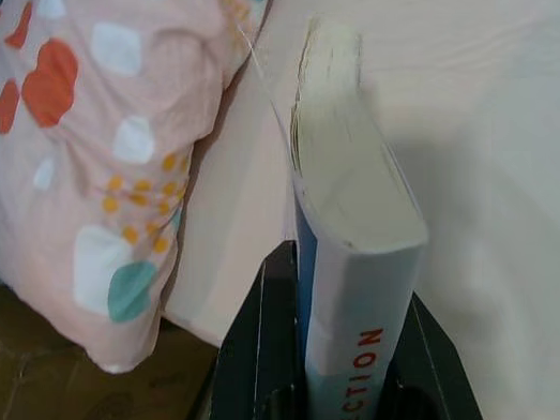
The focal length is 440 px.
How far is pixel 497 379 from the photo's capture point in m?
0.232

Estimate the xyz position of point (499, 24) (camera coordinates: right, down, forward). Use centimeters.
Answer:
(14.1, -11.9, 27.1)

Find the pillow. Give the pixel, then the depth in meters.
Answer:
(104, 129), 0.343 meters

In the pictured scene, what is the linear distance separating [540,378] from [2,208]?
1.334 feet

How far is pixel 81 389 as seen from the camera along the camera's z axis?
0.585m

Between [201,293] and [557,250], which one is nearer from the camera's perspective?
[557,250]

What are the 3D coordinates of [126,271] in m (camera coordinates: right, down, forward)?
(-0.122, 0.049, 0.350)

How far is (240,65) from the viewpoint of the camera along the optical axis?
0.391 meters

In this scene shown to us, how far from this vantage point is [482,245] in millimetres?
249

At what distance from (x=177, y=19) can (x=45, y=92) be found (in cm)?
12.5

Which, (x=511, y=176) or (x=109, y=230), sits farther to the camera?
(x=109, y=230)

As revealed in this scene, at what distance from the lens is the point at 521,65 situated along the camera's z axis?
258 millimetres

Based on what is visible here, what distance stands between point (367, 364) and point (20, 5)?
481 millimetres

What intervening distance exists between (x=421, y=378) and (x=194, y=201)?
1.136ft

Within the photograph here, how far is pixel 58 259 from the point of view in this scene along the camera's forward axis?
0.347m

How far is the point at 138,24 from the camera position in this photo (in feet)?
1.098

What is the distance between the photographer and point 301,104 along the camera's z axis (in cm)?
7.7

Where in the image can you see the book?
[356,300]

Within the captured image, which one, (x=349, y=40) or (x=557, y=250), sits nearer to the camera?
(x=349, y=40)
